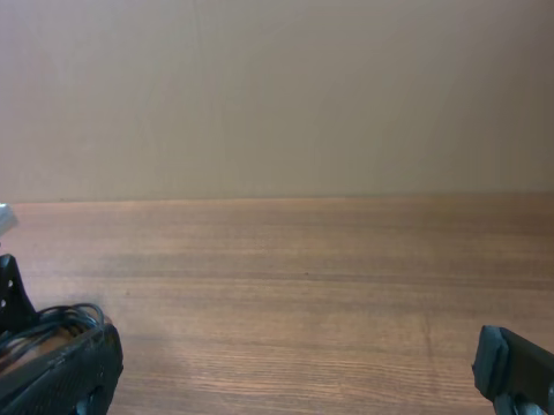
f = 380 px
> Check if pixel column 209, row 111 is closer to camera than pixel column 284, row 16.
no
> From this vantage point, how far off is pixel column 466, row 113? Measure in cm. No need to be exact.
54
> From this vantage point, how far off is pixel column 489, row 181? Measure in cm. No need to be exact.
58
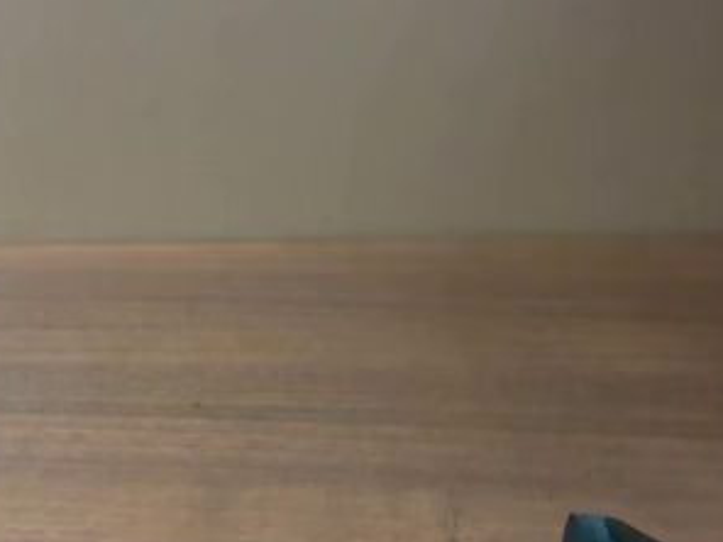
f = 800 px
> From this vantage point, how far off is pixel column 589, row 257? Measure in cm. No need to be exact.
62
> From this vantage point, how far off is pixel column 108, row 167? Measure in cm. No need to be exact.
59
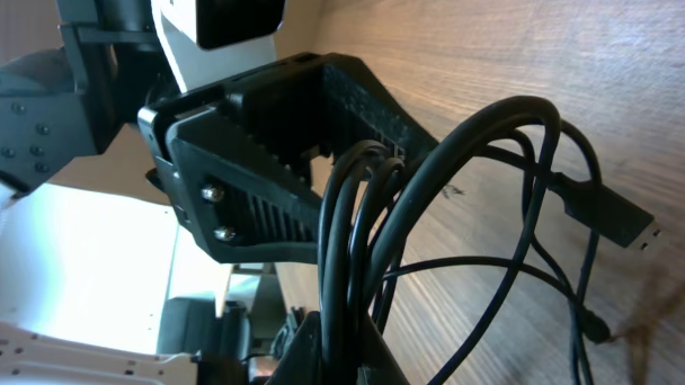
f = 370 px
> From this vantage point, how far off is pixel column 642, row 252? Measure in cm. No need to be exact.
17
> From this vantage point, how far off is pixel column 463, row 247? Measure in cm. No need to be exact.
27
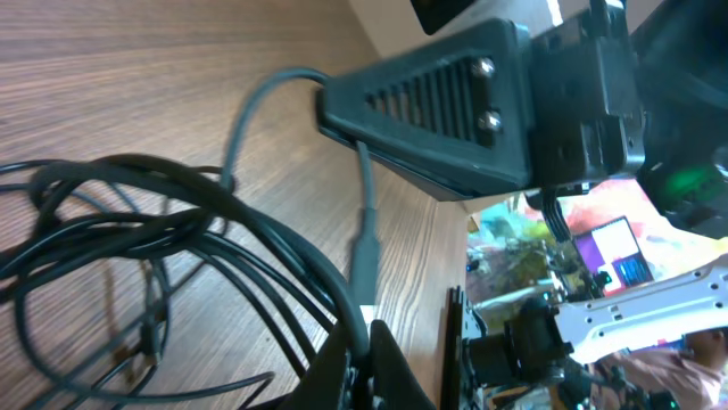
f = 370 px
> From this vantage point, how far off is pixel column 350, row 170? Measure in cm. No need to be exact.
52
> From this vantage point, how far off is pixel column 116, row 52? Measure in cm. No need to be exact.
27
